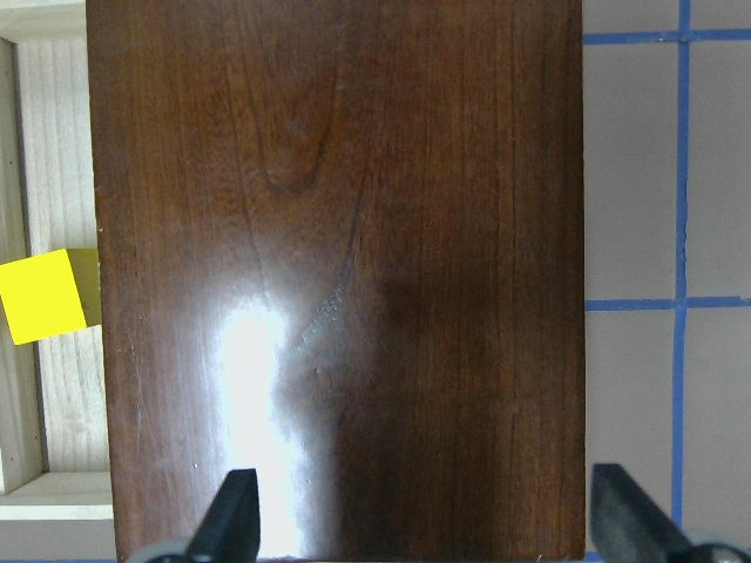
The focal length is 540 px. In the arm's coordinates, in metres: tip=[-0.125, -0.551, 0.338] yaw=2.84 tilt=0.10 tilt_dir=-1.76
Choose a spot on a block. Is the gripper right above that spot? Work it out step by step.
Block: pixel (48, 290)
Going straight down, the gripper lands at: (407, 386)
Error right in the picture ~ -0.217 m
Error up in the picture ~ 0.055 m
Picture right, in the arm's axes = (cos(yaw), sin(yaw)) = (cos(2.84), sin(2.84)) = (-0.955, 0.297)
Picture up, in the arm's axes = (-sin(yaw), cos(yaw)) = (-0.297, -0.955)
Move = error right * picture right + error up * picture up = -0.217 * (-0.955, 0.297) + 0.055 * (-0.297, -0.955) = (0.191, -0.117) m
New position = tip + move = (-0.125, -0.551) + (0.191, -0.117) = (0.066, -0.668) m
Length of the move = sqrt(0.191**2 + (-0.117)**2) = 0.224 m
Lined up (within 0.02 m)? 0.224 >= 0.02, so no
